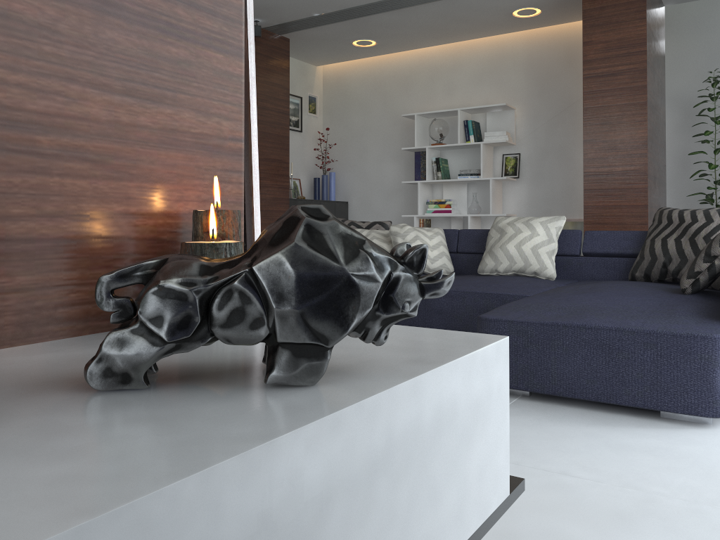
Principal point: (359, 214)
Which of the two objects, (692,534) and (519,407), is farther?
(519,407)

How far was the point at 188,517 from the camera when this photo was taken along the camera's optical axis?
324 mm

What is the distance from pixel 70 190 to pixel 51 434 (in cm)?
40

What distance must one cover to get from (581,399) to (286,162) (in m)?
4.51

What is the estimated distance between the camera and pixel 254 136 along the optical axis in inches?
39.5

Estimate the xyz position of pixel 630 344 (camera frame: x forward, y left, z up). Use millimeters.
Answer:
(2056, -895, -431)

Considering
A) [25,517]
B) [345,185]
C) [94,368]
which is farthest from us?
[345,185]

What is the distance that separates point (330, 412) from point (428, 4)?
537cm

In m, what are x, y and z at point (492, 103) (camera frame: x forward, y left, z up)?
(6.40, -1.37, 1.14)

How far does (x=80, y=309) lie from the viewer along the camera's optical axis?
737mm

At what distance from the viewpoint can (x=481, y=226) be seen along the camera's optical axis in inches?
254

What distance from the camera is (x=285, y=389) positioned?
50 centimetres

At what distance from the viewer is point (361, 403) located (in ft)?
1.52

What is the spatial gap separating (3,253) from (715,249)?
2790 millimetres

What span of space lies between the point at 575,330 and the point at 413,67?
519 centimetres

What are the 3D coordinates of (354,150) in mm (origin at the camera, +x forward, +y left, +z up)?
(7328, 71, 752)

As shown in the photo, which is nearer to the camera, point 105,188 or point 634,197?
point 105,188

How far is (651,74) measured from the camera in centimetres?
473

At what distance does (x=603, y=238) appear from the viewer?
3812 mm

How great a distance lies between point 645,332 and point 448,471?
66.0 inches

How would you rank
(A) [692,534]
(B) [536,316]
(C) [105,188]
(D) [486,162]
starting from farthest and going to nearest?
1. (D) [486,162]
2. (B) [536,316]
3. (A) [692,534]
4. (C) [105,188]

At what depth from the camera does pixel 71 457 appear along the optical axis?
35 cm

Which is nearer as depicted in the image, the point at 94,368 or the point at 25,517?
the point at 25,517
